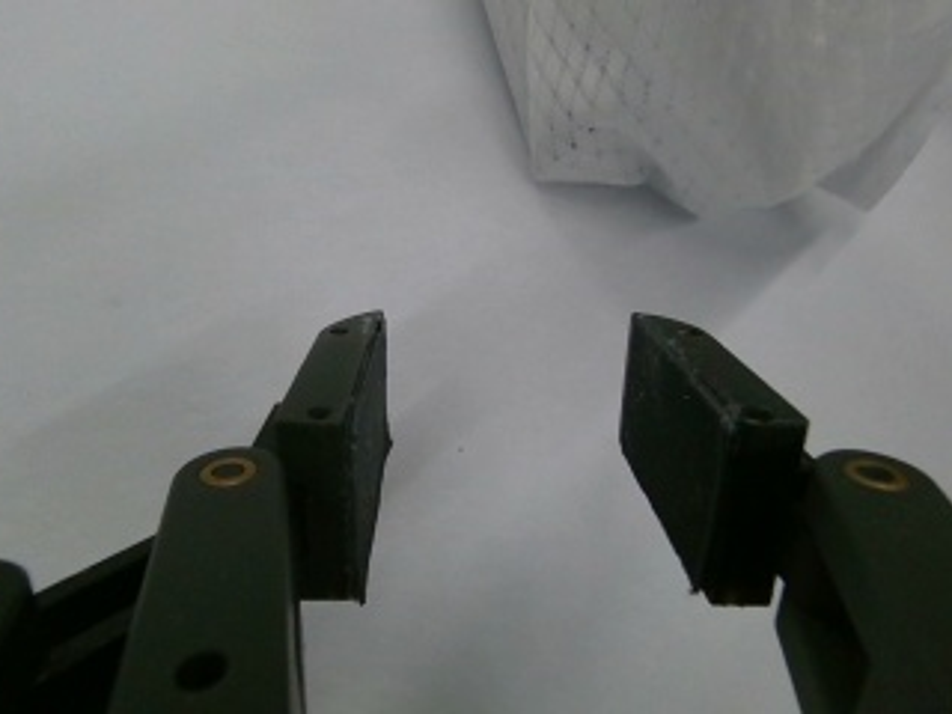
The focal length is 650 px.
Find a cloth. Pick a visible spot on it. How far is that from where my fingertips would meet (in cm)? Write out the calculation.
Where the fingertips would meet: pixel (501, 368), depth ≈ 11.2 cm
Cloth: pixel (706, 90), depth ≈ 14.6 cm
Forward = object depth - fingertip depth = 14.6 - 11.2 = 3.4 cm
Right of the fingertips ≈ 5.0 cm
Down from the fingertips ≈ -6.2 cm
Straight-line distance = √(forward² + right² + down²) = √(3.4² + 5.0² + (-6.2)²) = 8.7 cm
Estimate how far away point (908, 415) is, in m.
0.18
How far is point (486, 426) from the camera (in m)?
0.15
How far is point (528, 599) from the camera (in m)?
0.14
